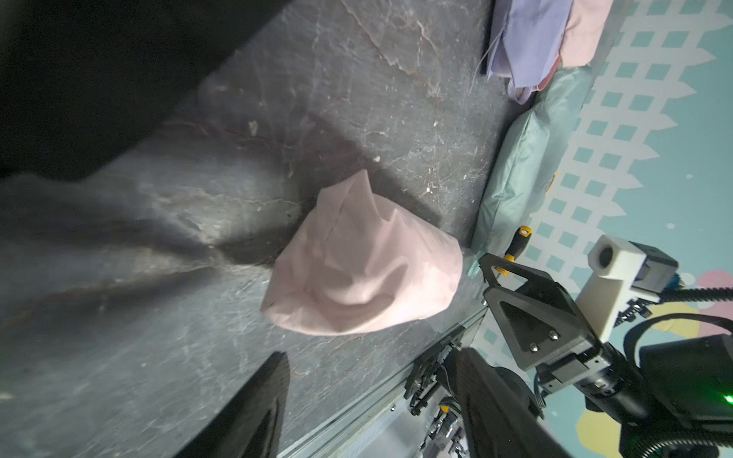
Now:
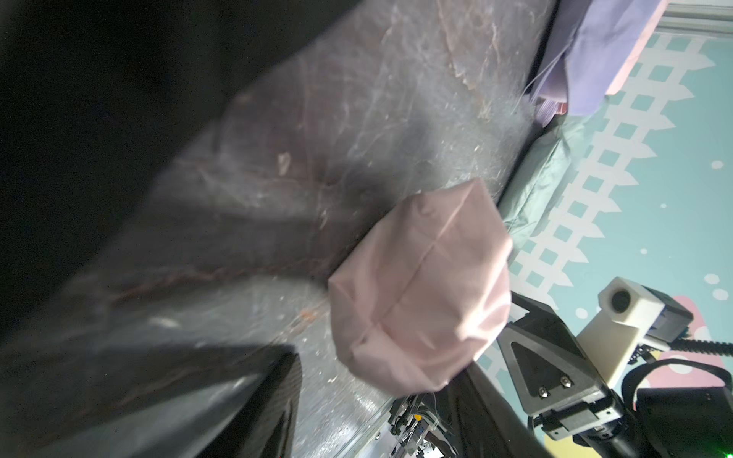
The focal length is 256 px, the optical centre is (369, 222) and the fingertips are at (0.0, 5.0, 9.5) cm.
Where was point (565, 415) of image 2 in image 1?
[556, 367]
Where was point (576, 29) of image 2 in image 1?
[507, 14]
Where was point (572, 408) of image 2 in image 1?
[562, 360]
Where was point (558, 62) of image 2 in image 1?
[499, 43]
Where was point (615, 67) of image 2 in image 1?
[549, 40]
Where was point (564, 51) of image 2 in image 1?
[501, 33]
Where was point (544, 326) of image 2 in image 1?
[542, 291]
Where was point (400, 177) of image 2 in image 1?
[353, 144]
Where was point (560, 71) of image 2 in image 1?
[502, 50]
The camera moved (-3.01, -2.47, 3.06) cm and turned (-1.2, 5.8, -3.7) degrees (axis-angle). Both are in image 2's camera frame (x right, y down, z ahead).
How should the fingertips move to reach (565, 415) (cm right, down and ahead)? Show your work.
Match in image 1: (556, 367)
Lens distortion: small
Corrected for the turn = (556, 367) rotated by (1.2, -5.8, 3.7) degrees = (508, 361)
Parallax in x = 508 - 565 = -57 px
Pixels from centre = 508 - 369 = 139 px
Depth = (focal length * move right - pixels from centre * move ahead) / parallax = (256 * (-3.01) - 139 * 3.06) / (-57) = (-770.56 - 425.34) / (-57) = -1195.9 / (-57) = 21.0 cm
Right of the camera: about 16.0 cm
Down from the camera: about 14.8 cm
From the fingertips = (right, down, depth) - fingertips = (16.0, 14.8, 21.0) - (0.0, 5.0, 9.5) = (16.0, 9.8, 11.5) cm
Between the fingers? no
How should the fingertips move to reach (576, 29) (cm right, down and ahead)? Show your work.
Match in image 1: (507, 14)
Lens distortion: small
Corrected for the turn = (507, 14) rotated by (1.2, -5.8, 3.7) degrees = (490, 24)
Parallax in x = 490 - 576 = -86 px
Pixels from centre = 490 - 369 = 121 px
Depth = (focal length * move right - pixels from centre * move ahead) / parallax = (256 * (-3.01) - 121 * 3.06) / (-86) = (-770.56 - 370.26) / (-86) = -1140.82 / (-86) = 13.3 cm
Right of the camera: about 10.7 cm
Down from the camera: about -9.4 cm
From the fingertips = (right, down, depth) - fingertips = (10.7, -9.4, 13.3) - (0.0, 5.0, 9.5) = (10.7, -14.4, 3.8) cm
Between the fingers? no
